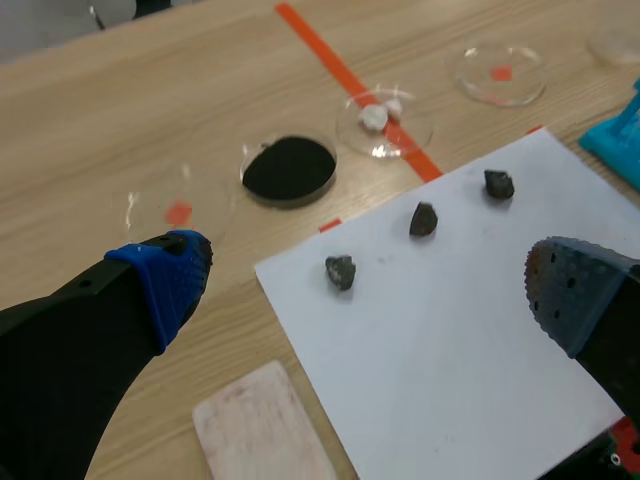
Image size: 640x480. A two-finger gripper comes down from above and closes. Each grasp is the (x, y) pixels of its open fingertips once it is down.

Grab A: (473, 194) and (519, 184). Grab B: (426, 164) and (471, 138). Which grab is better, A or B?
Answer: A

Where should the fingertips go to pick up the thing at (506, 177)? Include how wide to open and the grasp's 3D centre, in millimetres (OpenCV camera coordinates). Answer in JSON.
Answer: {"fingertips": [[467, 175], [524, 201]], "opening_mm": 51, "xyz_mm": [143, -49, 327]}

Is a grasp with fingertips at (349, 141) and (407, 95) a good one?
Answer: Yes

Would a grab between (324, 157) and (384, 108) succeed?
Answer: No

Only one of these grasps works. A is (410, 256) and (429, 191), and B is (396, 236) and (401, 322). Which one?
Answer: A

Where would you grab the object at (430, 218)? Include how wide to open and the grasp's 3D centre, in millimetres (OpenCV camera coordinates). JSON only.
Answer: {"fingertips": [[399, 215], [449, 231]], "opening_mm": 41, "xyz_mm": [80, -19, 313]}

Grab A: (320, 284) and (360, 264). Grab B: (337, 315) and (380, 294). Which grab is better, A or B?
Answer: A

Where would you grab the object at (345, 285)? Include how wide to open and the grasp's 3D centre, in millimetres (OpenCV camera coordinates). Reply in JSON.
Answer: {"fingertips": [[316, 285], [365, 264]], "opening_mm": 40, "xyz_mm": [13, 21, 293]}

